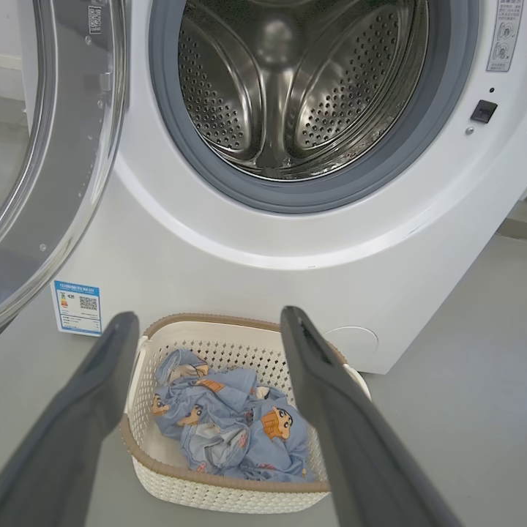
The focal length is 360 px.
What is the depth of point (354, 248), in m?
0.473
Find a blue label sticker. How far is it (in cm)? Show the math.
Position in the image: (79, 307)
Edges: (57, 309), (100, 306)
Apparent size = sqrt((100 - 57)^2 + (309 - 306)^2) = 43 px
True size: about 6.8 cm
Distance from the camera = focal length * true size / apparent size = 360 * 6.8 / 43 = 56.9 cm
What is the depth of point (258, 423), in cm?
44.3
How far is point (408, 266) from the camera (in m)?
0.472
